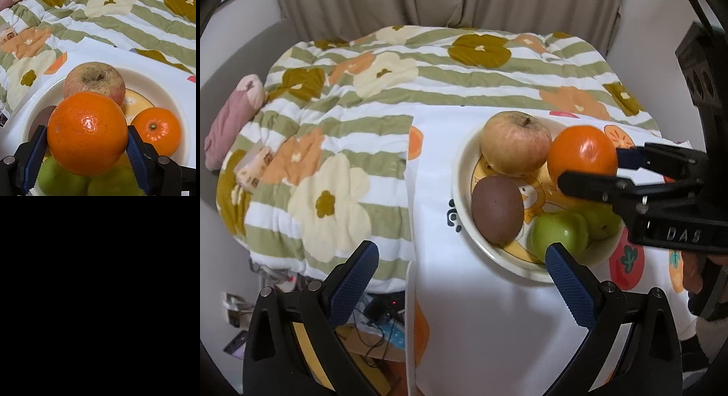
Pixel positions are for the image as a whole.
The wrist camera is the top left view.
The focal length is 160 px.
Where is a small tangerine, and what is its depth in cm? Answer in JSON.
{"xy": [158, 131], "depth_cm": 13.4}
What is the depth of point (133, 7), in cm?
61.4
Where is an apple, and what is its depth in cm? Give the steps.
Location: (95, 82)
Opposite edges: (66, 77), (125, 87)
Size in pixels = √((125 - 66)² + (87 - 77)²) = 60 px
Physical size ≈ 6.6 cm
Distance = focal length × physical size / size in pixels = 160 × 6.6 / 60 = 17.6 cm
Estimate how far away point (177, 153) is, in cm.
13.6
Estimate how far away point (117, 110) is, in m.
0.104
